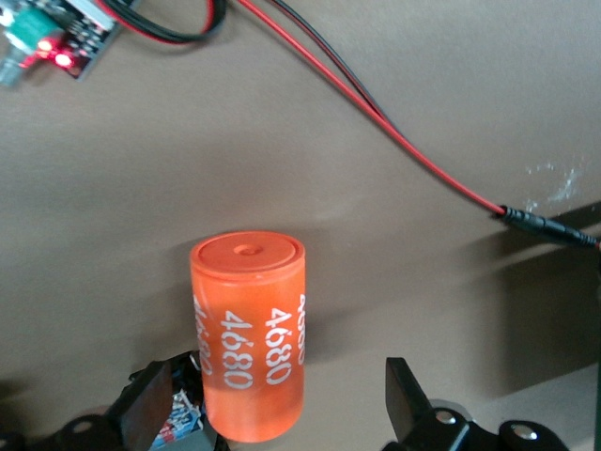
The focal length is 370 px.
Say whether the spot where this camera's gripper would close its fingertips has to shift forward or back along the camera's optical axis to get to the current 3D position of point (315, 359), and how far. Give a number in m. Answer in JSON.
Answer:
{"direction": "forward", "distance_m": 0.035}

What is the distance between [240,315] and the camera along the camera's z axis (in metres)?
0.131

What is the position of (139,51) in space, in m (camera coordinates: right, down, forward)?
(-0.063, -0.068, 0.137)

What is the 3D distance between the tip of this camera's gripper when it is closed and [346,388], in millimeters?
64

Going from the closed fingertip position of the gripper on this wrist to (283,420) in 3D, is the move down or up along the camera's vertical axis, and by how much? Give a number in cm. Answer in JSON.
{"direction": "down", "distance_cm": 1.9}

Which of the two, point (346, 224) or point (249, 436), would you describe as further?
point (346, 224)

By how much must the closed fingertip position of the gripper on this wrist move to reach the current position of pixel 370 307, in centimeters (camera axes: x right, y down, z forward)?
(4.6, -2.1, 2.9)

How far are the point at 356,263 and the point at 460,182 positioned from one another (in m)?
0.065

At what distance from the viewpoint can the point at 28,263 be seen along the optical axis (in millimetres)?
156

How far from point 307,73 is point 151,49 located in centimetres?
6.1

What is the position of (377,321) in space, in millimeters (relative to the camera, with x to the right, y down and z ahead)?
(40, 50, 197)

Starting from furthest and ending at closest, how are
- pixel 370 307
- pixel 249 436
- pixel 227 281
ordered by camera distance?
pixel 370 307
pixel 249 436
pixel 227 281

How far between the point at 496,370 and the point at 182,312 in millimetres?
190

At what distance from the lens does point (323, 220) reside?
0.173m

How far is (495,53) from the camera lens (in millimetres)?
160

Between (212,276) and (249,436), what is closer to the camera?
(212,276)

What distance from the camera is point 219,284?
129 millimetres

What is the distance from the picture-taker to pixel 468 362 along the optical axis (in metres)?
0.217

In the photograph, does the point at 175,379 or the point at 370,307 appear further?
the point at 370,307

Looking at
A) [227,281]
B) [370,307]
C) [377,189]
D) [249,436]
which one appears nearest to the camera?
[227,281]

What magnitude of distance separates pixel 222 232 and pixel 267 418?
8.2 centimetres

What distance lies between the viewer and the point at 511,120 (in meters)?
0.172

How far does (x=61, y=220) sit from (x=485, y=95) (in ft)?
0.641

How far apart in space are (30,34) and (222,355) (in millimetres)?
128

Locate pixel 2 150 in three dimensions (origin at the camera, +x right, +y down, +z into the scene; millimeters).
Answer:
(-117, -31, 141)

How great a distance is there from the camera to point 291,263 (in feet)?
0.448

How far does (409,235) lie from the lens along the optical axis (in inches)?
7.21
